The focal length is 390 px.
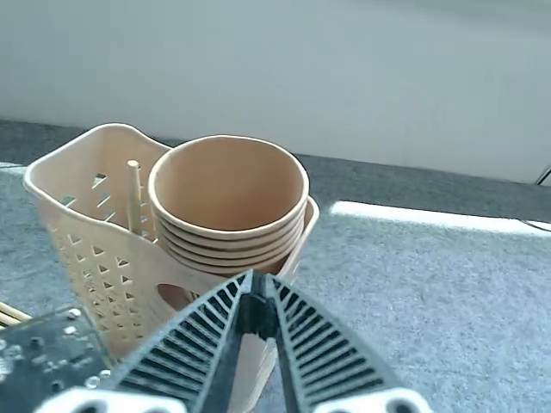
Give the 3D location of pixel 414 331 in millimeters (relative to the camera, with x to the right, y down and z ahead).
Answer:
(116, 112, 349)

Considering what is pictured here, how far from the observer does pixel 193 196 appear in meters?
0.21

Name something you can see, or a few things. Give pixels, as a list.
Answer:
- single chopstick [133,197]

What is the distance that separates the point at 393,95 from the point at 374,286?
0.25 meters

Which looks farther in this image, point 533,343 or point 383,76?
point 383,76

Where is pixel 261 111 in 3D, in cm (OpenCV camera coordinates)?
(-3.1, -12.5, 50.4)

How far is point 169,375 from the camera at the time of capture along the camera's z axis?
87 mm

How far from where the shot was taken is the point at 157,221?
0.559ft

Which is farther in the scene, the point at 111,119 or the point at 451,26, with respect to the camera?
the point at 111,119

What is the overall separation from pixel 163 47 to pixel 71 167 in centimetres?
27.8

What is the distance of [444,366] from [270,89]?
14.01 inches

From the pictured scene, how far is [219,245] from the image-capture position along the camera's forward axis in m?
0.16

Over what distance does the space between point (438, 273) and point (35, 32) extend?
518 mm

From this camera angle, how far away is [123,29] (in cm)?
43.6

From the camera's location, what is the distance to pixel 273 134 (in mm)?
526

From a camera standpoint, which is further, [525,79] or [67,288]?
[525,79]

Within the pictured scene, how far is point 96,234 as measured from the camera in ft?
0.63

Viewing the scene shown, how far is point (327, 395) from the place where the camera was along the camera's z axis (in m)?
0.08
